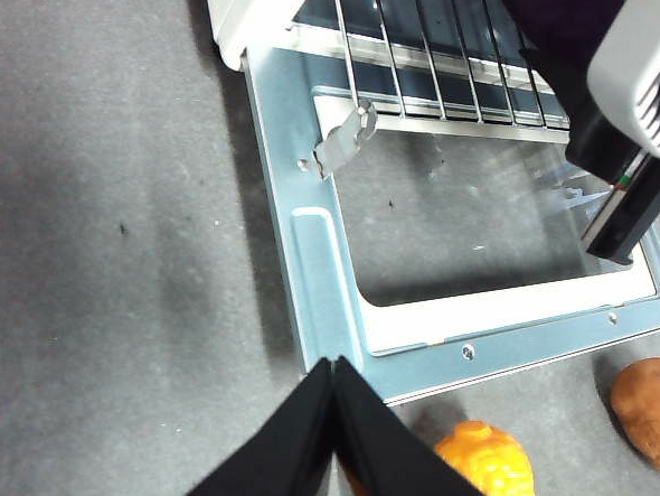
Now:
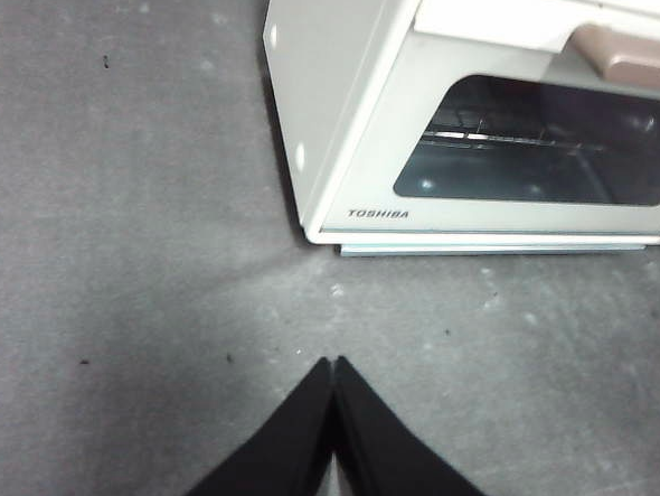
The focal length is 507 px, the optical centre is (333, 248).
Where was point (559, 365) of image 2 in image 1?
[495, 243]
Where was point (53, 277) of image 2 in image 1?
out of view
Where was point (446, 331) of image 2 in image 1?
[389, 203]
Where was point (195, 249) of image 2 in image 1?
[62, 66]
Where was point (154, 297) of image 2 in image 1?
[3, 135]
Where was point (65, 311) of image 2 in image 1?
out of view
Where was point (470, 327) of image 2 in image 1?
[414, 199]
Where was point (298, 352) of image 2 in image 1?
[216, 223]
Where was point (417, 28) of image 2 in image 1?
out of view
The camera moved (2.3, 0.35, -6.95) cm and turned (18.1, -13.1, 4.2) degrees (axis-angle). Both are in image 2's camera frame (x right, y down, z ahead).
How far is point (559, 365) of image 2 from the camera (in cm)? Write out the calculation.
Match in image 1: (495, 243)
Lens distortion: small
With the camera's turn undone = (495, 243) rotated by (-18.1, 13.1, -4.2) degrees = (654, 399)
Parallax in x = 654 − 559 = 95 px
Pixels from centre = 654 − 333 = 321 px
Depth = (focal length × move right − pixels from centre × move ahead) ÷ parallax = (507 × 2.3 − 321 × (-6.95)) ÷ 95 = (1166.1 − (-2230.95)) ÷ 95 = 3397.05 ÷ 95 = 35.8 cm
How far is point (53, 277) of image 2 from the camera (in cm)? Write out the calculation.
Match in image 1: out of view, so can't triangulate
Depth by eye ≈ 28.6 cm
